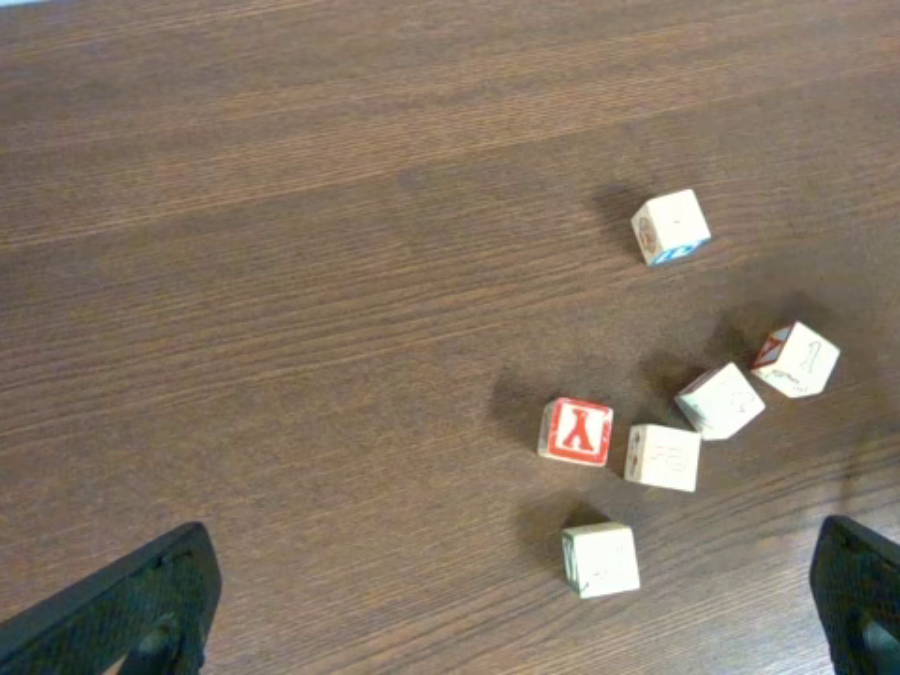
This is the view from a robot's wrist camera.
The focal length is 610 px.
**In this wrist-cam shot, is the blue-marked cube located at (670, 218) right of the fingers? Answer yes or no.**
Yes

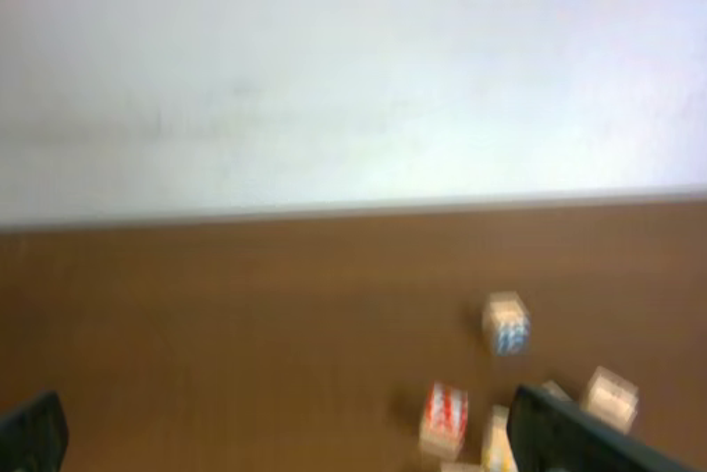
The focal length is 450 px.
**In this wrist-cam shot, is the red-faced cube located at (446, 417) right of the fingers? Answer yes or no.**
Yes

